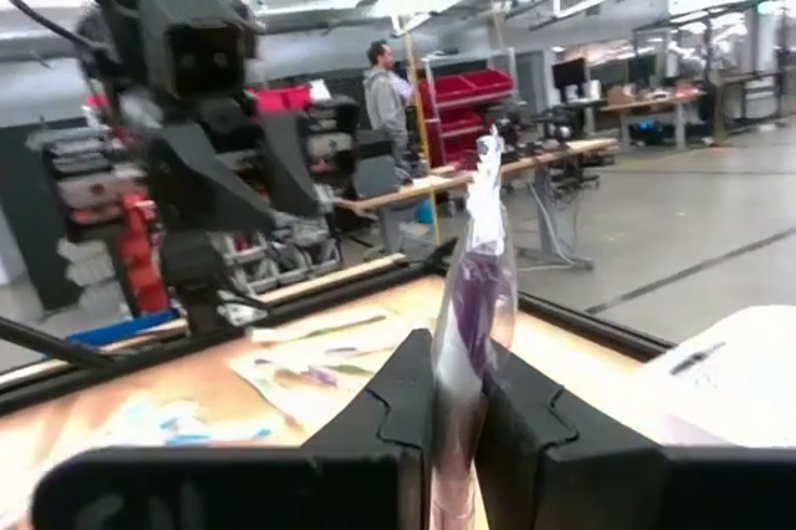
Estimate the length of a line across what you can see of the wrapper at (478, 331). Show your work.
Actual size: about 1.3 cm
Edges: (438, 323), (512, 339)
Size in the image = sqrt((512 - 438)^2 + (339 - 323)^2) = 76 px
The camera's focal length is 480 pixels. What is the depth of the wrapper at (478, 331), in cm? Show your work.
Depth = focal length * actual size / size in the image = 480 * 1.3 / 76 = 8.2 cm
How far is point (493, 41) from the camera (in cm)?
541.3
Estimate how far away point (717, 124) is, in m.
5.45
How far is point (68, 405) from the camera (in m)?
0.57
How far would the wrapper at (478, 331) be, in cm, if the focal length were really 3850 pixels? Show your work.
Depth = focal length * actual size / size in the image = 3850 * 1.3 / 76 = 65.9 cm
